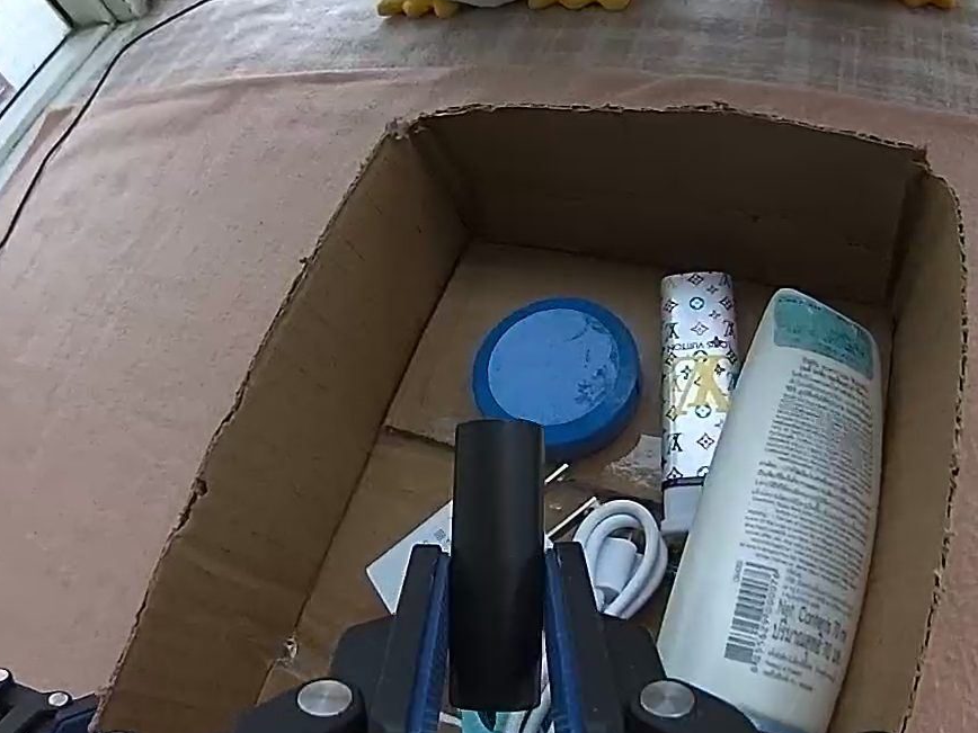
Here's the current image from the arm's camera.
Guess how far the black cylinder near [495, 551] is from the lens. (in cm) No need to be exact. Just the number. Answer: 11
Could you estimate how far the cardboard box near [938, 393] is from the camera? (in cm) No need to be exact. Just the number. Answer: 13
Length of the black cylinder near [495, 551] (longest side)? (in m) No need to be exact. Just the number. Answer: 0.05
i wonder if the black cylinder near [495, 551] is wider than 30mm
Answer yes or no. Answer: no
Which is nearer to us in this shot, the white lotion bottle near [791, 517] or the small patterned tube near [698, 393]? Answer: white lotion bottle
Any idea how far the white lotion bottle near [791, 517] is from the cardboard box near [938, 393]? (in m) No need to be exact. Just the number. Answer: 0.04
